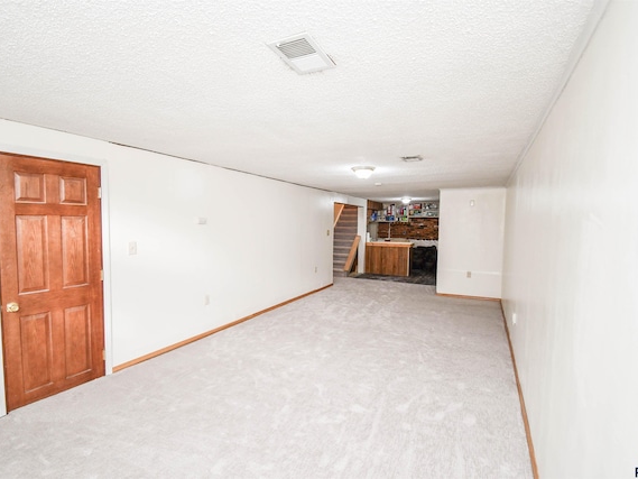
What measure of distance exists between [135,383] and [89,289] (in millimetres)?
944

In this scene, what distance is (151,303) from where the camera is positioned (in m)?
3.45

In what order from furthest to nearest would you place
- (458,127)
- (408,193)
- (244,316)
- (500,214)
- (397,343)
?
(408,193) > (500,214) > (244,316) > (397,343) > (458,127)

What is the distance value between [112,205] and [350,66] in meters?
2.66

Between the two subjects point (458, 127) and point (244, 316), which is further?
point (244, 316)

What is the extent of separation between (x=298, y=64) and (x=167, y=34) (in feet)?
1.82

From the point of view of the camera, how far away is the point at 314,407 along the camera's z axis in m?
2.58

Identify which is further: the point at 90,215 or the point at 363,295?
the point at 363,295

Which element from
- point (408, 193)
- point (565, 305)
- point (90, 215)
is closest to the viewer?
point (565, 305)

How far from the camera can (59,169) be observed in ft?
8.81

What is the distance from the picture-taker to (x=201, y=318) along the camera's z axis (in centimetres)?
407

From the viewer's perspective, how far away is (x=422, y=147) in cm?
306

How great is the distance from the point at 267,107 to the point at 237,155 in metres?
1.56

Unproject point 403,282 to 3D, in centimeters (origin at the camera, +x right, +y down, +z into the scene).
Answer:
(205, 104, 807)

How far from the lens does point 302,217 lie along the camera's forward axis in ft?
20.4

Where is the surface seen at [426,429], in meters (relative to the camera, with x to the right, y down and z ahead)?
(0.76, 1.34, 2.34)

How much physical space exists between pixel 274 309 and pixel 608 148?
16.1 ft

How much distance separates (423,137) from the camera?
2718mm

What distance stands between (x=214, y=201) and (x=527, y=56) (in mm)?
3590

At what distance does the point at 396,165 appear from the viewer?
13.0 feet

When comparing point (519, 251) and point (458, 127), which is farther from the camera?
point (519, 251)

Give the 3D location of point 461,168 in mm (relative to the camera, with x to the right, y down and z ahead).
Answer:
(1784, -889, 4165)

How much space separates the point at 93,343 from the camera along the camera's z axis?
9.74ft
